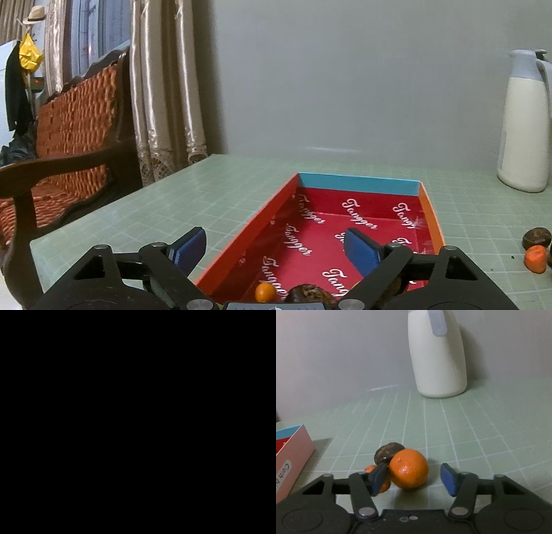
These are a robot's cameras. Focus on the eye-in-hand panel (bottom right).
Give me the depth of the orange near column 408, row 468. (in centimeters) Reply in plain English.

The orange near column 408, row 468 sits 14.6 cm from the camera.

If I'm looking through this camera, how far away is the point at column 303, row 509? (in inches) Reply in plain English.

The camera is separated from the point at column 303, row 509 by 1.8 in.

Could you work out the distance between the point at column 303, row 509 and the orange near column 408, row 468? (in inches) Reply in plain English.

The straight-line distance between the point at column 303, row 509 and the orange near column 408, row 468 is 4.3 in.

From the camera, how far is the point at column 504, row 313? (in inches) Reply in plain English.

From where the picture was taken, the point at column 504, row 313 is about 13.5 in away.

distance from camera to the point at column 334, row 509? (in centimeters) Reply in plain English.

The distance from the camera to the point at column 334, row 509 is 5.2 cm.

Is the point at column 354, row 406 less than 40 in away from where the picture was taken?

Yes.

